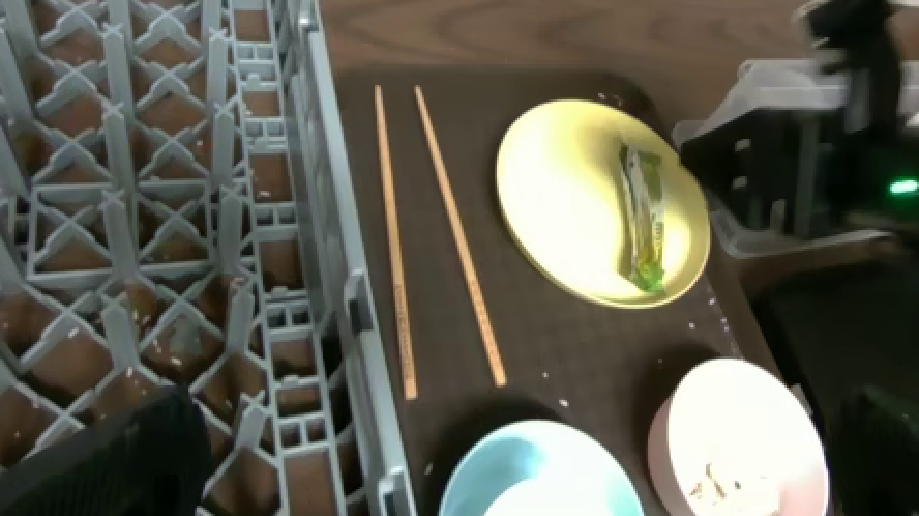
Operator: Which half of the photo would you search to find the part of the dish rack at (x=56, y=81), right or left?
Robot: Left
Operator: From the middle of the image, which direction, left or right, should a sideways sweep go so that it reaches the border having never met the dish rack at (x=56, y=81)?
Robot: Right
